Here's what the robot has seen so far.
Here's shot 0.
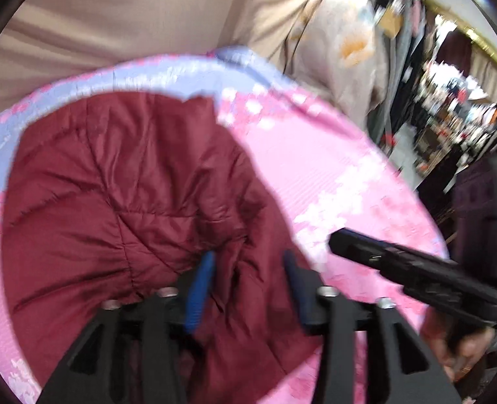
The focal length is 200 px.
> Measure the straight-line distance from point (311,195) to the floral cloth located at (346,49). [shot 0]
45.1 centimeters
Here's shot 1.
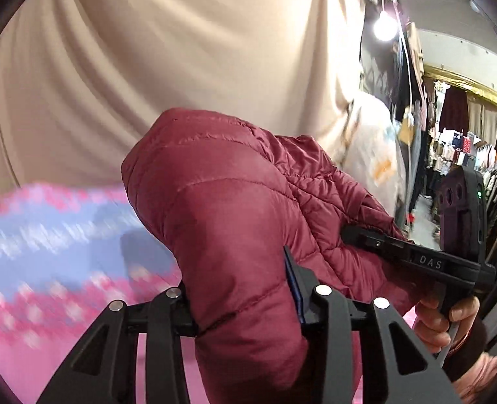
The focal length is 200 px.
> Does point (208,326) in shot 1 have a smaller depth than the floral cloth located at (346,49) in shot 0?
yep
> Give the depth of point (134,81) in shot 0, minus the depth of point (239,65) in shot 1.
-10.9 centimeters
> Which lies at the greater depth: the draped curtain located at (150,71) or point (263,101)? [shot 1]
point (263,101)
